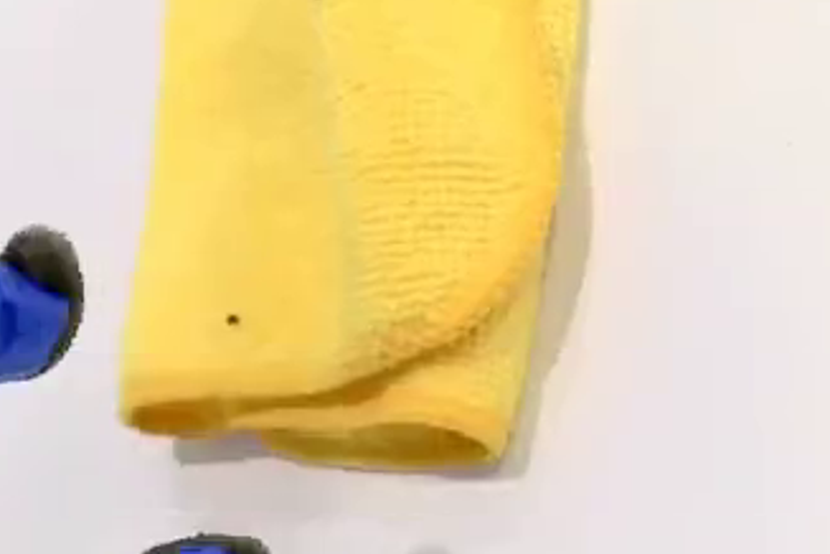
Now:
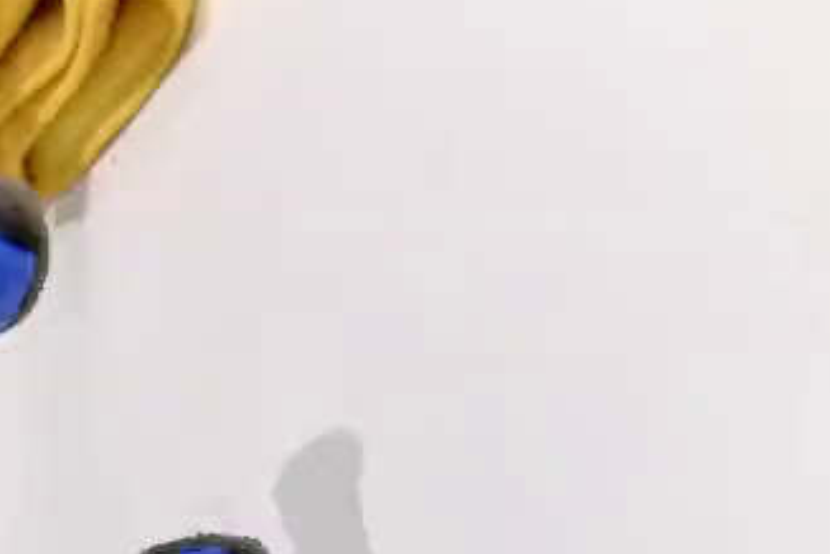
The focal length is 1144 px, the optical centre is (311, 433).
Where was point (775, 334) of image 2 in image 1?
out of view
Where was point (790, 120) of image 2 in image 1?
out of view
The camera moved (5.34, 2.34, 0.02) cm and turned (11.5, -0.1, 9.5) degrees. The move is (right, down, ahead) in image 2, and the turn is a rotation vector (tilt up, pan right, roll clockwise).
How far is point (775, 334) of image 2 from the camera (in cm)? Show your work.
Match in image 1: out of view, so can't triangulate
Depth ≈ 14.7 cm
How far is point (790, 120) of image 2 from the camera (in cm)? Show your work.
Match in image 1: out of view, so can't triangulate
Depth ≈ 15.1 cm
